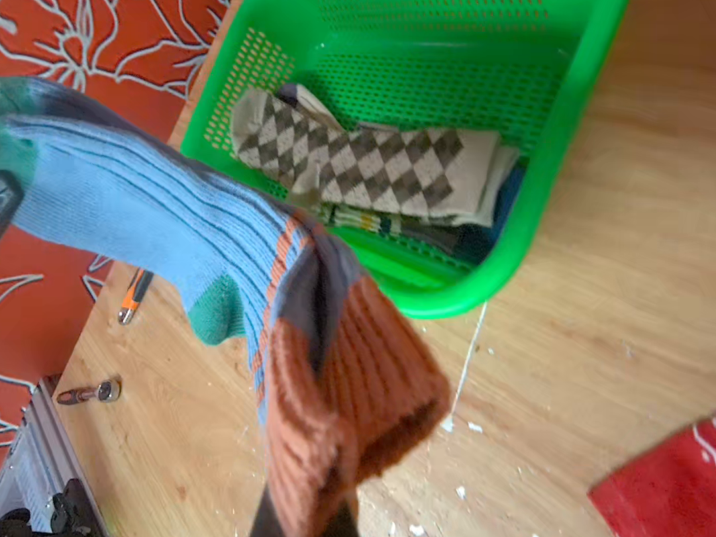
Estimate depth: the point at (499, 370). Answer in centimeters. Reply in plain English.
The distance from the camera to the point at (499, 370) comes out to 35.1 centimeters.
Estimate depth: the point at (17, 71). Answer in centimeters. Reply in plain English.
The distance from the camera to the point at (17, 71) comes out to 54.5 centimeters.
Estimate depth: the point at (459, 361). Answer in centimeters. Reply in plain English.
The distance from the camera to the point at (459, 361) comes out to 36.8 centimeters.
Estimate depth: the point at (577, 398). Answer in centimeters. Reply in plain English.
The distance from the camera to the point at (577, 398) comes out to 32.3 centimeters.
Estimate depth: the point at (252, 495). Answer in centimeters. Reply in plain English.
The distance from the camera to the point at (252, 495) comes out to 43.6 centimeters.
Estimate depth: the point at (374, 138). Answer in centimeters. Reply in plain English.
The distance from the camera to the point at (374, 138) comes out to 42.3 centimeters.
